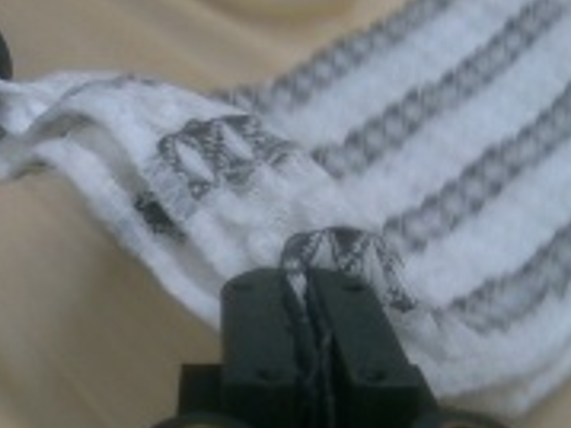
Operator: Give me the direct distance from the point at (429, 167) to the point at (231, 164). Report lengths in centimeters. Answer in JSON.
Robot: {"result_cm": 11.3}
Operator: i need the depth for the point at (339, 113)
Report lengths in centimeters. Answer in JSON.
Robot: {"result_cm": 26.1}
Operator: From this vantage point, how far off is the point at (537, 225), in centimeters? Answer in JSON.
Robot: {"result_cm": 23.2}
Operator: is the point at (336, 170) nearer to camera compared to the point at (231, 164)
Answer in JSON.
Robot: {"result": false}
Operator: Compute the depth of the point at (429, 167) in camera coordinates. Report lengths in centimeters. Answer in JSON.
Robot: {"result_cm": 24.6}
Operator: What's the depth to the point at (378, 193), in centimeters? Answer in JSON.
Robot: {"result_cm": 23.5}
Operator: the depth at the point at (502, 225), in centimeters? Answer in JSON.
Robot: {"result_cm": 23.1}
